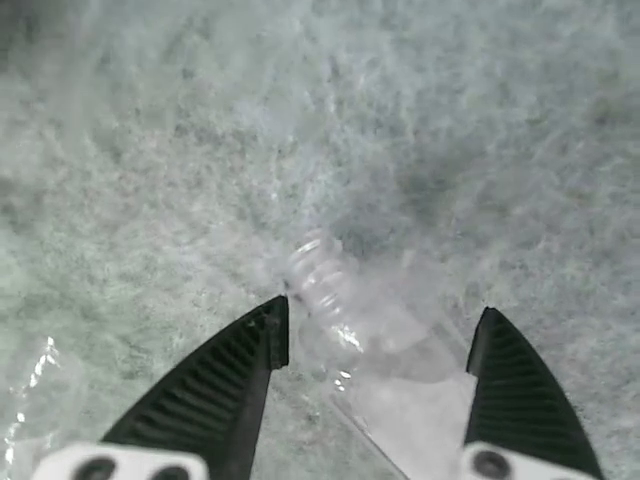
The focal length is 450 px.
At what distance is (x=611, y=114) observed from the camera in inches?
4.45

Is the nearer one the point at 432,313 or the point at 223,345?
the point at 223,345

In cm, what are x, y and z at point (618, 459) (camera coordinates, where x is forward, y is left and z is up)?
(17.5, -11.3, -8.5)

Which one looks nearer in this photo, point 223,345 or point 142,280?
point 223,345

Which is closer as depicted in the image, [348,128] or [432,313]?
[348,128]

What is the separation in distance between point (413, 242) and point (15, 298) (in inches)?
5.46

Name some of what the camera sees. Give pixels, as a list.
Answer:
- clear bottle (345, 311)

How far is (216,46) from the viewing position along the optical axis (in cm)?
11.2

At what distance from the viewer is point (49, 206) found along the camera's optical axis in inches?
5.47

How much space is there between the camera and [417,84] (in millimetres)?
113

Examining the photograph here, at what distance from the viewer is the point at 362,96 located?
11.5cm

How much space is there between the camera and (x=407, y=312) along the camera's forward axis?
0.148 m

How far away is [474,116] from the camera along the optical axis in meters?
0.116

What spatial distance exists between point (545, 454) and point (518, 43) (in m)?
0.089

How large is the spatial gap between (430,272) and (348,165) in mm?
43

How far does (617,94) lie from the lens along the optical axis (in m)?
0.111

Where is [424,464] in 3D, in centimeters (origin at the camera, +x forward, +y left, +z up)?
(18.0, -3.8, -8.9)

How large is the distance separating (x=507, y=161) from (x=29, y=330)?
17.2cm
